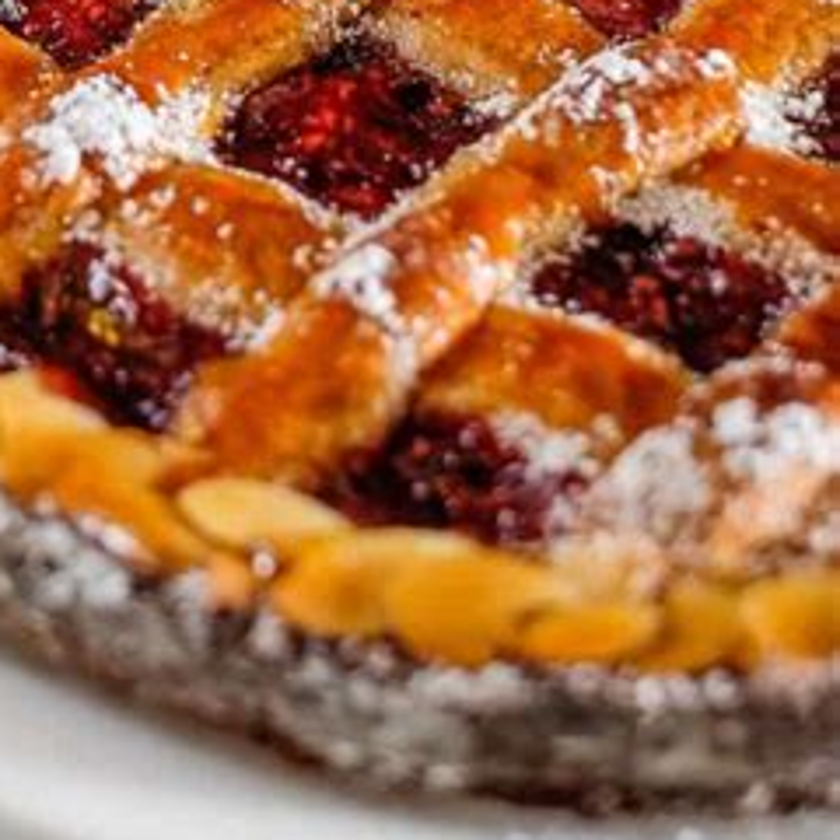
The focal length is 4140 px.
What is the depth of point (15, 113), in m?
0.441
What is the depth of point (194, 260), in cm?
42.6
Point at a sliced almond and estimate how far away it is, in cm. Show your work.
Position in the image: (351, 579)
Edges: (281, 614), (456, 537)
Size in pixels = √((456 − 281)² + (614 − 537)²) = 191 px
Real size ≈ 1.8 cm
Distance = focal length × real size ÷ size in pixels = 4140 × 1.8 ÷ 191 = 39.0 cm
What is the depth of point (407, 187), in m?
0.437
